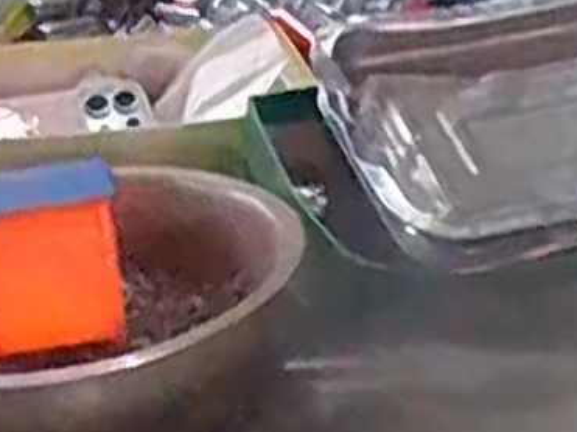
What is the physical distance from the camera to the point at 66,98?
0.884 meters

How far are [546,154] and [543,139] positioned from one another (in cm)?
1.3

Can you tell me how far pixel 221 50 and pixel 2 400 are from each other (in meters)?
0.453

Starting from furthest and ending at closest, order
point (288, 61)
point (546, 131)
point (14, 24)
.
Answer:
1. point (14, 24)
2. point (288, 61)
3. point (546, 131)

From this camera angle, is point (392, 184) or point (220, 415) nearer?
point (220, 415)

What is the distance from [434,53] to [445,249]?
0.515 ft

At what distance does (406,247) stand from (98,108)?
0.347 meters

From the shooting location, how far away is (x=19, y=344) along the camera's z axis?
0.541 m

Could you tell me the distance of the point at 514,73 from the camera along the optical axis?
723 mm

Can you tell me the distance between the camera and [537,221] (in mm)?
606

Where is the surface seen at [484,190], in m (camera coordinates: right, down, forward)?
(0.108, -0.014, 0.665)

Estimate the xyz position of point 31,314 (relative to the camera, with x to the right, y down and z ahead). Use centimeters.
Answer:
(-11.2, 4.3, 53.5)

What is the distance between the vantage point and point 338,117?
65.8 cm

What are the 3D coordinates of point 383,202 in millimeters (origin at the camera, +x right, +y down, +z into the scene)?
(48, -7, 611)

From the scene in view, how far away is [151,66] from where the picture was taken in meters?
0.899

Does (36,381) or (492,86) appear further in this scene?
(492,86)

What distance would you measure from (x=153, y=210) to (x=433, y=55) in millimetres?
201

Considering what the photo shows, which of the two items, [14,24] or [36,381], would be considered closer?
[36,381]

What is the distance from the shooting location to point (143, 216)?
24.54 inches

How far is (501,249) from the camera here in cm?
61.3

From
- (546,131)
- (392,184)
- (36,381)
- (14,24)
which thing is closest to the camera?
(36,381)

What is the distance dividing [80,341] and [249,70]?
33.1cm

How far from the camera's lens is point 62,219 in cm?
51.5
